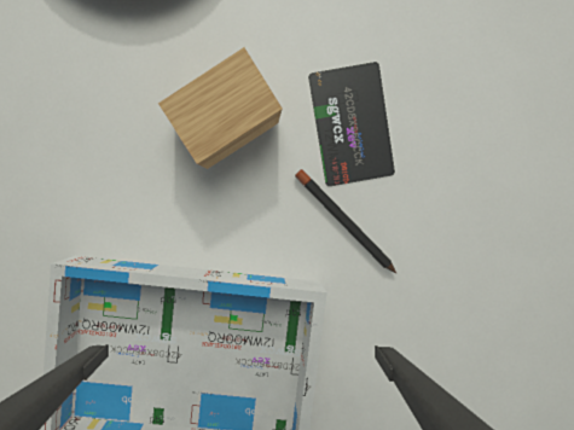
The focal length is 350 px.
**My fingers vs the block: how far apart, left to right?**
left: 0.7 inches

**lateral/vertical alignment correction for the card**
right: 2.9 inches, up: 4.3 inches

**how far ahead along the gripper direction is the card**
5.6 inches

**Please tell me the depth of the block as seen from the camera.**
8.6 inches

**Approach-axis distance from fingertips to the pencil, please.**
5.2 inches

